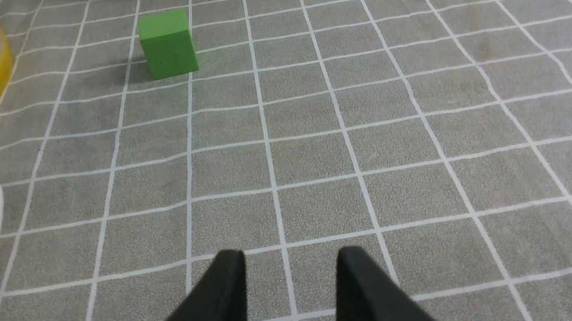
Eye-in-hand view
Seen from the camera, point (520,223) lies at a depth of 26.3 centimeters.
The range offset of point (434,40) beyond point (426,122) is 6.2 centimeters.
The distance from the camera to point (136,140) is 33.9 centimeters.
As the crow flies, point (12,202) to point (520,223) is 28.0 centimeters.
